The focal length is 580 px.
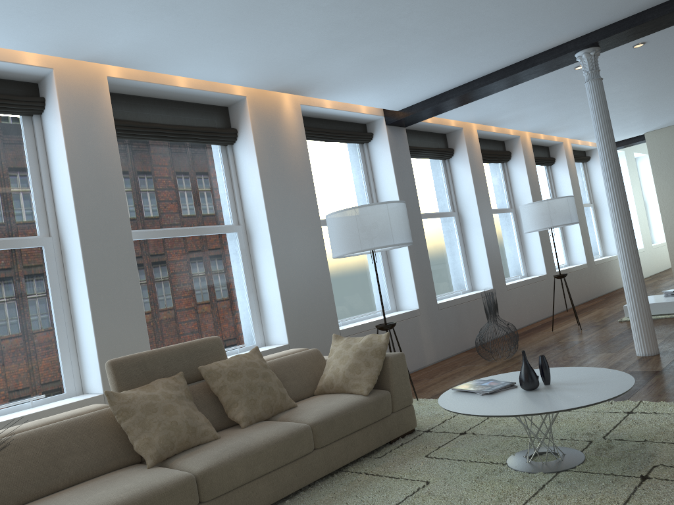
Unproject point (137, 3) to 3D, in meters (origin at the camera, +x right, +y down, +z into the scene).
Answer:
(-1.19, -1.48, 3.47)

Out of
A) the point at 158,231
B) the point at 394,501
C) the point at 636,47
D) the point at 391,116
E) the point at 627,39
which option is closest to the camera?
the point at 394,501

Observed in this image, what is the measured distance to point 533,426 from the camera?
12.3ft

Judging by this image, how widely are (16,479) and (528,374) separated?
2.59 m

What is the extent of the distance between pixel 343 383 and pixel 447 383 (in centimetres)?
201

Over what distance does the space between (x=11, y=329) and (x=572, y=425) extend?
375 cm

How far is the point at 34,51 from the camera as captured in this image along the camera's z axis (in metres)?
3.84

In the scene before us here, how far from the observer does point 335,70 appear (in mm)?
5153

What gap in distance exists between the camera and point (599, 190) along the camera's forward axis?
12528 millimetres

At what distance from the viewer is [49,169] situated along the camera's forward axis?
4.33m

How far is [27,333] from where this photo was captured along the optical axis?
4.06 meters

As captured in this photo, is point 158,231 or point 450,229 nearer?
point 158,231

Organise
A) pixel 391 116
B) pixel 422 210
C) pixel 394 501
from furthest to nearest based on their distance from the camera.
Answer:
pixel 422 210
pixel 391 116
pixel 394 501

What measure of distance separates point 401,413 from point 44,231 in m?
2.89

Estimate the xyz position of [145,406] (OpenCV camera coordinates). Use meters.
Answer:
(-1.04, 0.84, 3.19)

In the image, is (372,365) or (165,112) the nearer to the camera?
(372,365)

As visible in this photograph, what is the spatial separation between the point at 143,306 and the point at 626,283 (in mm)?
4300

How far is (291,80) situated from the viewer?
521cm

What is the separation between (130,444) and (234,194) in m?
2.91

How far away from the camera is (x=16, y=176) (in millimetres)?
4204

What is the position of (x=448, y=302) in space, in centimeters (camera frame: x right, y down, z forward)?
(140, 62, 733)

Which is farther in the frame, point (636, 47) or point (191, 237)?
point (636, 47)

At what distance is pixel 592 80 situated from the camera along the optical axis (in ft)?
17.9
